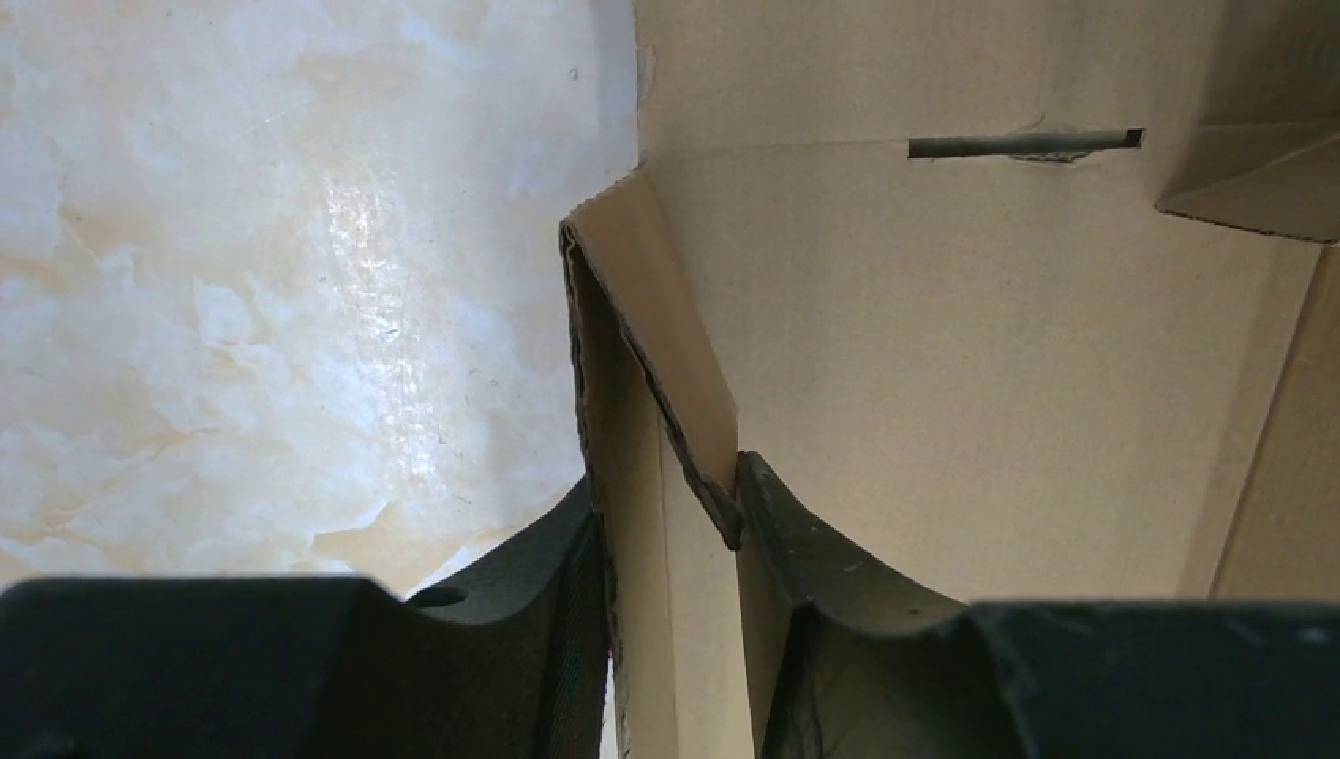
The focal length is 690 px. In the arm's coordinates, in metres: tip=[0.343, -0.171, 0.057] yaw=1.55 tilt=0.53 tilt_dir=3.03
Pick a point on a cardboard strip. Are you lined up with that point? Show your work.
Cardboard strip: at (617, 236)
Spot straight below the gripper: (673, 403)
Offset right in the picture ~ -0.012 m
Offset up in the picture ~ 0.051 m
Picture right, in the arm's axes = (cos(yaw), sin(yaw)) = (cos(1.55), sin(1.55)) = (0.021, 1.000)
Picture up, in the arm's axes = (-sin(yaw), cos(yaw)) = (-1.000, 0.021)
Move = offset right * picture right + offset up * picture up = -0.012 * (0.021, 1.000) + 0.051 * (-1.000, 0.021) = (-0.051, -0.011) m
Target = tip + move = (0.343, -0.171) + (-0.051, -0.011) = (0.292, -0.182) m
Distance to move = sqrt((-0.051)**2 + (-0.011)**2) = 0.052 m
Lined up (within 0.02 m)? 0.052 >= 0.02, so no
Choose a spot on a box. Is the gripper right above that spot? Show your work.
Box: at (983, 343)
Spot straight below the gripper: (673, 403)
Offset right in the picture ~ 0.083 m
Offset up in the picture ~ 0.017 m
Picture right, in the arm's axes = (cos(yaw), sin(yaw)) = (cos(1.55), sin(1.55)) = (0.021, 1.000)
Picture up, in the arm's axes = (-sin(yaw), cos(yaw)) = (-1.000, 0.021)
Move = offset right * picture right + offset up * picture up = 0.083 * (0.021, 1.000) + 0.017 * (-1.000, 0.021) = (-0.015, 0.083) m
Target = tip + move = (0.343, -0.171) + (-0.015, 0.083) = (0.328, -0.088) m
Distance to move = sqrt((-0.015)**2 + 0.083**2) = 0.084 m
Lined up (within 0.02 m)? 0.084 >= 0.02, so no
